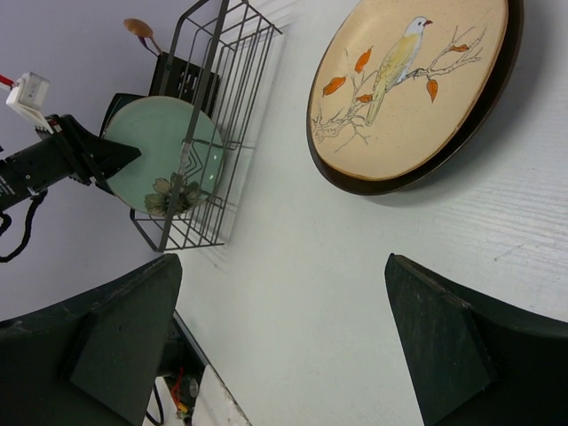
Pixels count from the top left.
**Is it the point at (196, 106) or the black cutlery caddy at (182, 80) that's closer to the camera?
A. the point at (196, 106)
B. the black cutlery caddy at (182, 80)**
A

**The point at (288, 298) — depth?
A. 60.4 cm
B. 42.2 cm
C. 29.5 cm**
B

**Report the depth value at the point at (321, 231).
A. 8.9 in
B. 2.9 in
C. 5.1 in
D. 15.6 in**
D

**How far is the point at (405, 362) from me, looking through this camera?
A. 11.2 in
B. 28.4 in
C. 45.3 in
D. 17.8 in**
A

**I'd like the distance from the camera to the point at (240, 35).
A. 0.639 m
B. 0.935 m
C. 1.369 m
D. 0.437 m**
A

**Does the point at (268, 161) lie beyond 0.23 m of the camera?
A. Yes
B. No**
A

